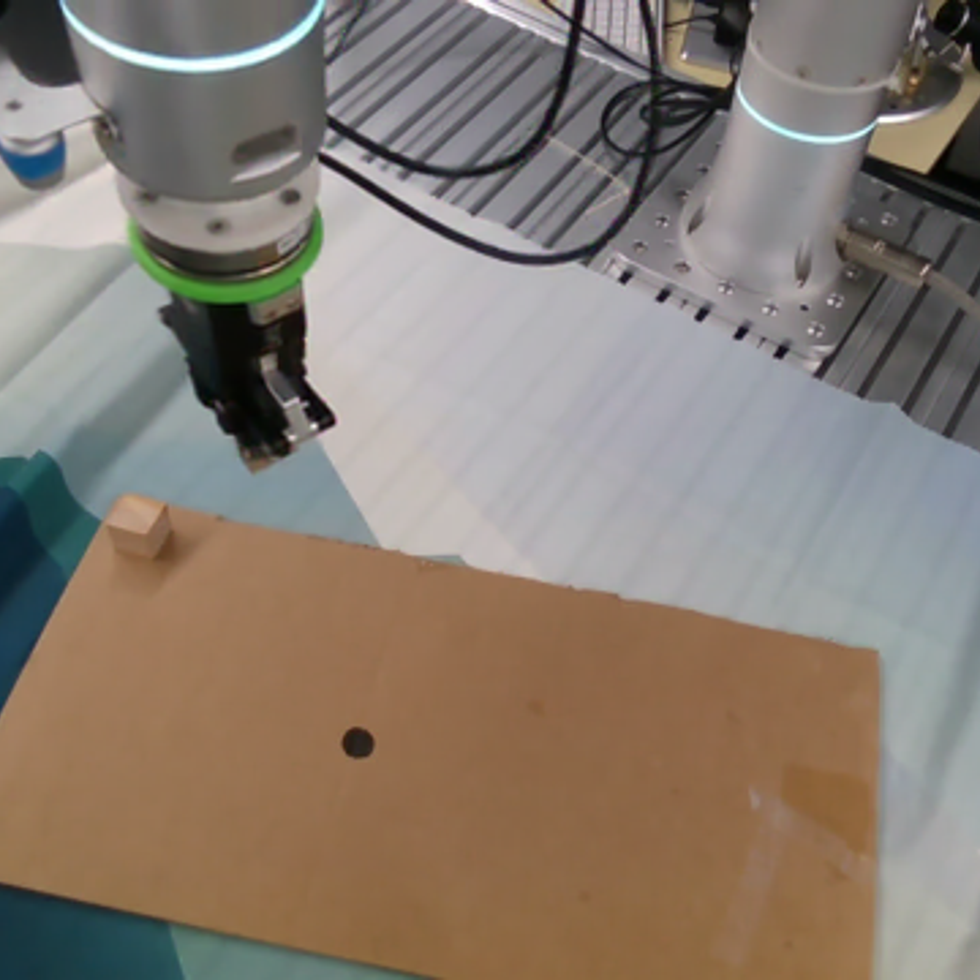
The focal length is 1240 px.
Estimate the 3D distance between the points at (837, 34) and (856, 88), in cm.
5.4
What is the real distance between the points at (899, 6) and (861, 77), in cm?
6.1
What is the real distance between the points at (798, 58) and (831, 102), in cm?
4.6
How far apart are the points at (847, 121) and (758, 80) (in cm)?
8.1
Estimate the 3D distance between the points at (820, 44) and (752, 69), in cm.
7.5
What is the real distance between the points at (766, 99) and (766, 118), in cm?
1.6
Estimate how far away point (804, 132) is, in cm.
101.4
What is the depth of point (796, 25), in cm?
95.3
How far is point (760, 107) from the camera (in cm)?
102.1
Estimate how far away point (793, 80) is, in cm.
98.3
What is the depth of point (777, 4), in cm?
96.1
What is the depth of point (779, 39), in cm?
97.0
